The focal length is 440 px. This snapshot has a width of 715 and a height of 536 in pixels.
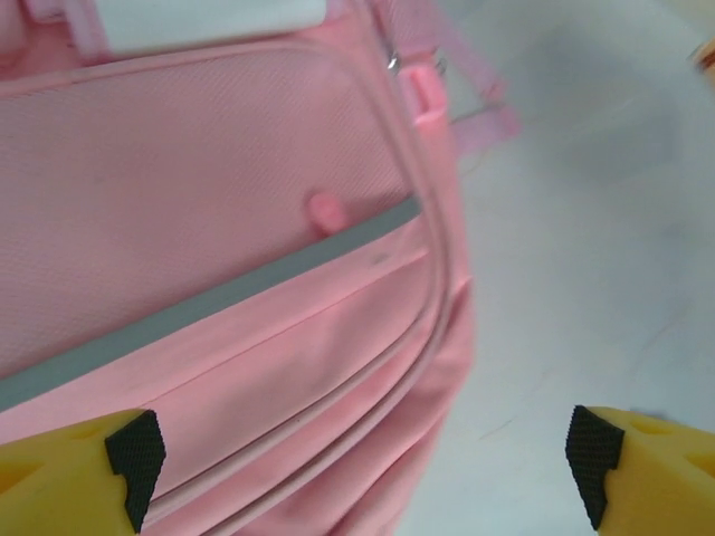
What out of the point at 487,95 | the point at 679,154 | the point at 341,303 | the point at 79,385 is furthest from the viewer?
the point at 679,154

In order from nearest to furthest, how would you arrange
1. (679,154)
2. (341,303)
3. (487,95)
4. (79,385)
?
(79,385) < (341,303) < (487,95) < (679,154)

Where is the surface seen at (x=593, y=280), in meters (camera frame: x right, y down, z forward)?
(0.215, 0.012, 0.397)

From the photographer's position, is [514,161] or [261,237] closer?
[261,237]

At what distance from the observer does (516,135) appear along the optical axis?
370 mm

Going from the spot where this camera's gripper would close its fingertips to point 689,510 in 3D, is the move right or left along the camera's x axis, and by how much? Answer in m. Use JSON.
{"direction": "right", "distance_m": 0.045}

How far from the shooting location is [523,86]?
1.249 feet

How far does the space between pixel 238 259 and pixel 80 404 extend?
7.2 cm

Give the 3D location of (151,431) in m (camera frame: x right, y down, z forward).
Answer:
(-0.043, 0.034, 0.091)

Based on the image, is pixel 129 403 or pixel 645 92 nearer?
pixel 129 403

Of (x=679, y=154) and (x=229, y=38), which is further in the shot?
(x=679, y=154)

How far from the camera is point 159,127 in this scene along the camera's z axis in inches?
6.65

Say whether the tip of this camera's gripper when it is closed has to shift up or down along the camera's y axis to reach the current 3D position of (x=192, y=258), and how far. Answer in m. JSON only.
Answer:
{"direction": "up", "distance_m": 0.038}

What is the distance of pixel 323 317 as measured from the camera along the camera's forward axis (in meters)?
0.191

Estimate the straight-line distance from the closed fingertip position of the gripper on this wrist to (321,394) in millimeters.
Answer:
98

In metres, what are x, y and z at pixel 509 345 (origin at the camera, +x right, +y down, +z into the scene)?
(0.117, 0.060, 0.338)

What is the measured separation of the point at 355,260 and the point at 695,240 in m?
0.491

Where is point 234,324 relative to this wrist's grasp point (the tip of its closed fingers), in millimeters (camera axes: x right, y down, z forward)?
(-48, -13, 72)

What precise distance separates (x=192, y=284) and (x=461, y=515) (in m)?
0.250

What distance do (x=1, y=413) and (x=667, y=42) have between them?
68.6 cm

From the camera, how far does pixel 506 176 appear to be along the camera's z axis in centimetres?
35.8

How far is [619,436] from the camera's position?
0.252 ft

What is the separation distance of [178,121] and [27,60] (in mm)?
53

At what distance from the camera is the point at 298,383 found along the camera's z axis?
0.184 metres

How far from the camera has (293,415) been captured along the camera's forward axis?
0.182m

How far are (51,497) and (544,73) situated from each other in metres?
0.450

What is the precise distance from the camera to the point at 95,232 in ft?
0.500
